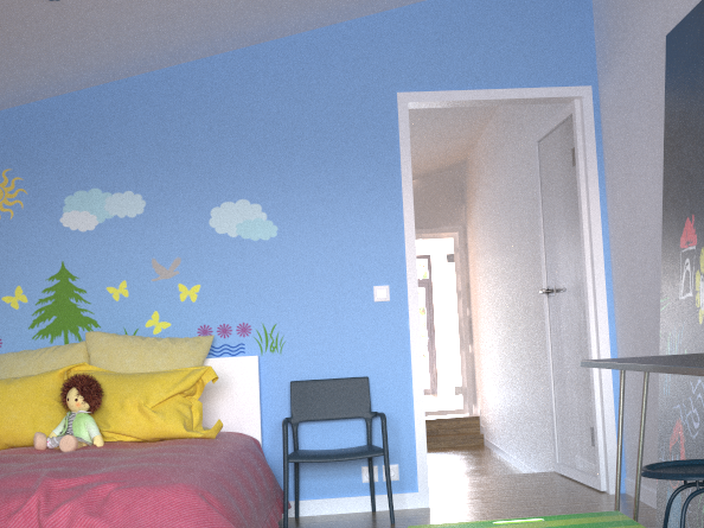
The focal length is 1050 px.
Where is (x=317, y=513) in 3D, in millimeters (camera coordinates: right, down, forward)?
(-170, 1239, 5280)

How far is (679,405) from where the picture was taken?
3787mm

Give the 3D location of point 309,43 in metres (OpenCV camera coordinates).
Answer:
(-0.22, -1.15, 5.48)

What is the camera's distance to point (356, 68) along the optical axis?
18.0 ft

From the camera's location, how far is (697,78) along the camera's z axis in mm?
3743

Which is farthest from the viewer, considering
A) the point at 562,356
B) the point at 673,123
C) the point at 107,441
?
the point at 562,356

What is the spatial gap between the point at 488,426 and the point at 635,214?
620cm

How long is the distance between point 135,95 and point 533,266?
11.2 ft

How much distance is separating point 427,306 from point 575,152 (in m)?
6.49

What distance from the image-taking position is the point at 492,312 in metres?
10.1

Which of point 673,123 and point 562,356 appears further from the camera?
point 562,356

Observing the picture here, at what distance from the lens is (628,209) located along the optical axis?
499cm

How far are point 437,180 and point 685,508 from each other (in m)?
9.49

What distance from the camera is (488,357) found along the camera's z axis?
34.4 feet

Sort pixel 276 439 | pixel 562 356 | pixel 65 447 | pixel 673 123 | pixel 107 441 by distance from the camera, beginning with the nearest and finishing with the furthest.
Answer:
pixel 673 123
pixel 65 447
pixel 107 441
pixel 276 439
pixel 562 356

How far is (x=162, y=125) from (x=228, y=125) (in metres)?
0.33

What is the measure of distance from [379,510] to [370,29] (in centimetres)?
247

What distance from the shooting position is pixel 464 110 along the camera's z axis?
8.75m

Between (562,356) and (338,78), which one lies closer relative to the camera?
(338,78)

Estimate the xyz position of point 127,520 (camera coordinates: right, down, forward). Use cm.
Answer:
(-65, 75, 314)

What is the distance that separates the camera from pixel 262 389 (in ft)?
17.5

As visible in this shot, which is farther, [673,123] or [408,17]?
[408,17]

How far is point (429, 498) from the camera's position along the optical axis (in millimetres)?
5285
